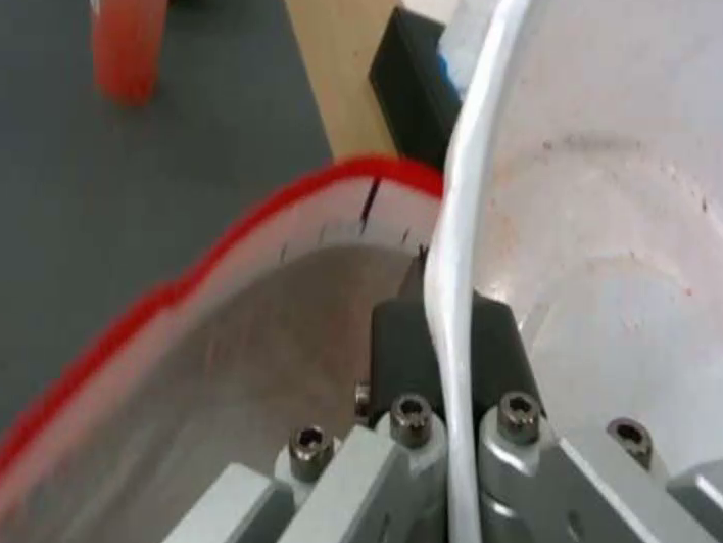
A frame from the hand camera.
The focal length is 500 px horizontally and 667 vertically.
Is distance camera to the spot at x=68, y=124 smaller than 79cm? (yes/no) yes
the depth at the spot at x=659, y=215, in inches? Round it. 7in
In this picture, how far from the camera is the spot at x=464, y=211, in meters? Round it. 0.11m
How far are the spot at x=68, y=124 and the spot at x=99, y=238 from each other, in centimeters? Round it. 11cm
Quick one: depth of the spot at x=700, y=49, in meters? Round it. 0.16m
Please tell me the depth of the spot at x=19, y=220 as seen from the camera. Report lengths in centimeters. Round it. 43cm
